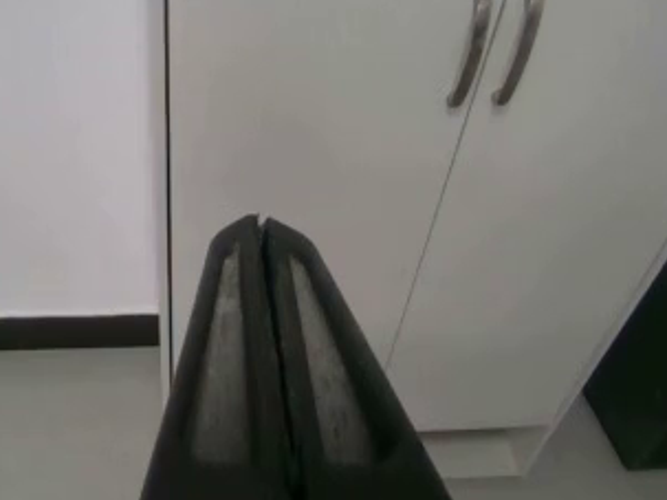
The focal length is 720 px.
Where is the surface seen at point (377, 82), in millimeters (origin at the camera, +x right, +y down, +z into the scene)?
(32, -132, 592)

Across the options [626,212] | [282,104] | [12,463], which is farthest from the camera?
[12,463]

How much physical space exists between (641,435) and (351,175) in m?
0.72

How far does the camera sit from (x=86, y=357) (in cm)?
113.3

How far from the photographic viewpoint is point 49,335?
1.12 meters

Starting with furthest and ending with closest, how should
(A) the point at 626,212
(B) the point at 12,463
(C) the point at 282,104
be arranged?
(B) the point at 12,463 > (A) the point at 626,212 > (C) the point at 282,104

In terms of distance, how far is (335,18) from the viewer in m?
0.54

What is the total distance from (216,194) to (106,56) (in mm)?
322

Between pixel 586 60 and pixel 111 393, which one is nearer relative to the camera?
pixel 586 60

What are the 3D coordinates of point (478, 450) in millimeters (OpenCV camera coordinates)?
(210, 298, 1121)

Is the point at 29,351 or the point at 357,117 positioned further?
the point at 29,351

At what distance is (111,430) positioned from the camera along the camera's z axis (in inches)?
41.64

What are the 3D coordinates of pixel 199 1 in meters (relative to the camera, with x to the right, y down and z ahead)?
(-0.095, -0.174, 0.502)

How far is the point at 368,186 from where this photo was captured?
666mm

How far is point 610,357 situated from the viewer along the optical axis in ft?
3.89

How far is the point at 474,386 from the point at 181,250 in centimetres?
45.5

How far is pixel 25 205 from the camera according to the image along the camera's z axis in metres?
0.95

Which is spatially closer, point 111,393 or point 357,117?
point 357,117

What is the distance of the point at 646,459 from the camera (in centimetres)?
113.8

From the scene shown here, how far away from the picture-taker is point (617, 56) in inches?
25.04

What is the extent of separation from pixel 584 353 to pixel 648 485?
37.5 centimetres

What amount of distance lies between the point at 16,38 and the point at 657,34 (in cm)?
64.3

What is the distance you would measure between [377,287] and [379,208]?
0.11m
